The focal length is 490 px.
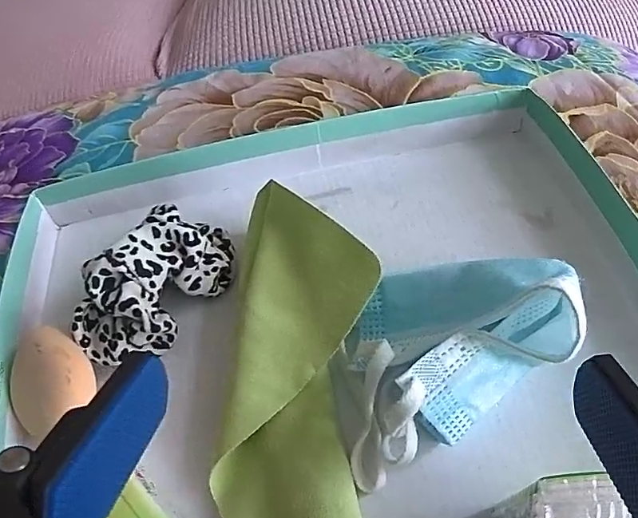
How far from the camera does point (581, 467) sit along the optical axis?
0.500ft

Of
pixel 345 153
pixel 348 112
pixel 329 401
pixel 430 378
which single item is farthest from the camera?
pixel 348 112

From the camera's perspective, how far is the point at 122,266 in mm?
185

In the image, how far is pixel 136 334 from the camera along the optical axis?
19.0cm

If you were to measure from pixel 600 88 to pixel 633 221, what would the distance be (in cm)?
14.8

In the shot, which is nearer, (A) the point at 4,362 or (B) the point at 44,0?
(A) the point at 4,362

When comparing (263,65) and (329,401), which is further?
(263,65)

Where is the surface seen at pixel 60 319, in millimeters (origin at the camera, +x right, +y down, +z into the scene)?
(-132, 33, 226)

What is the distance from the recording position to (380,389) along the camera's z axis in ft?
0.527

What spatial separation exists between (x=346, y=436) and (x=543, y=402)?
7.7 cm

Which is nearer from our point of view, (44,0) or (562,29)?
(562,29)

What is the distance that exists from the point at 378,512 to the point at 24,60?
52.8cm

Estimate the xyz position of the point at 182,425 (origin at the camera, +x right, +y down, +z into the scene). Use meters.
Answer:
(-0.056, 0.068, 0.187)

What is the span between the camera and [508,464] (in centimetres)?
16.0

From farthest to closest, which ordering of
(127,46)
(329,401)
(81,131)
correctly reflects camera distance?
(127,46), (81,131), (329,401)

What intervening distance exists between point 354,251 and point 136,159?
7.06 inches

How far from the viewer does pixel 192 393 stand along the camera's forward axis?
195 mm

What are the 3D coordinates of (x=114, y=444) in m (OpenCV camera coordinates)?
(-0.042, 0.038, 0.089)

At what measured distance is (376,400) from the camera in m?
0.161

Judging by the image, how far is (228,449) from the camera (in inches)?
6.48

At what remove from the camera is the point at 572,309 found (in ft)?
0.420

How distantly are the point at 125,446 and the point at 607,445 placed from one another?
0.331ft

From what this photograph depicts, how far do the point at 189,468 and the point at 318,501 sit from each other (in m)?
0.055
